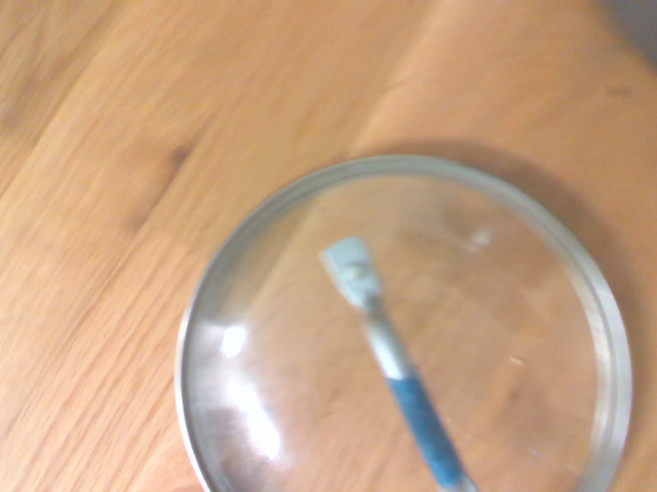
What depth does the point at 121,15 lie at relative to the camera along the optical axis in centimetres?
24.4

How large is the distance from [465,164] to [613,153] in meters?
0.056

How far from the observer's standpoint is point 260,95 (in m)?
0.242

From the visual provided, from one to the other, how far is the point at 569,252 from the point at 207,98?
150 millimetres

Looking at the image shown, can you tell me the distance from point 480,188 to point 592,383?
83 mm

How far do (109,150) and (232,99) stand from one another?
0.051 metres

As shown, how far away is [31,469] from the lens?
0.234 meters

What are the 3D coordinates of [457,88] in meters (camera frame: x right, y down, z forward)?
(0.049, -0.059, 0.241)

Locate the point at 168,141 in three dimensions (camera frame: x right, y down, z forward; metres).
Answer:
(-0.062, -0.038, 0.241)

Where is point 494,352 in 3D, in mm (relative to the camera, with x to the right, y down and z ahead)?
(62, 42, 234)

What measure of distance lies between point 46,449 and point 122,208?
0.310 ft

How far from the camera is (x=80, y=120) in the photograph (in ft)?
0.794

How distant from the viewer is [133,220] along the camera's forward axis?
239 millimetres

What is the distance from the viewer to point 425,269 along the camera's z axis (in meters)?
0.237

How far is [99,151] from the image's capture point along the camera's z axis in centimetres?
24.1

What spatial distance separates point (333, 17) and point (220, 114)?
5.8 cm

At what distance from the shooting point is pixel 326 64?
24.2 cm

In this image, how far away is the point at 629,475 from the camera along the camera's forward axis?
0.759ft
